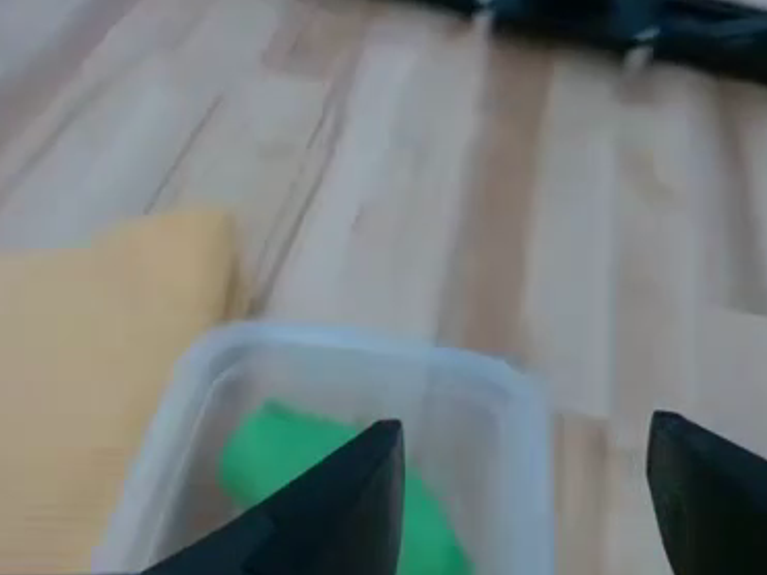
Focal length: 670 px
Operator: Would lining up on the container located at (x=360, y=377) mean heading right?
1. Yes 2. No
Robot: 2
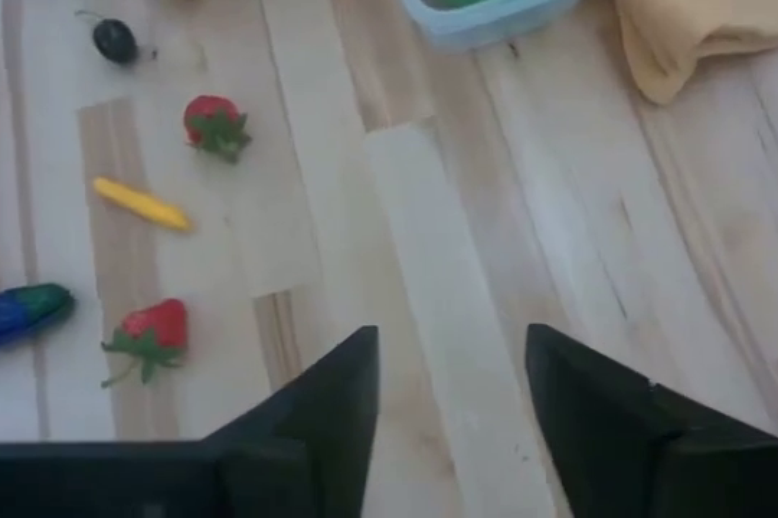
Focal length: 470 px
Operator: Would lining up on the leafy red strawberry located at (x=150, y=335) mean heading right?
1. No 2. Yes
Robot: 1
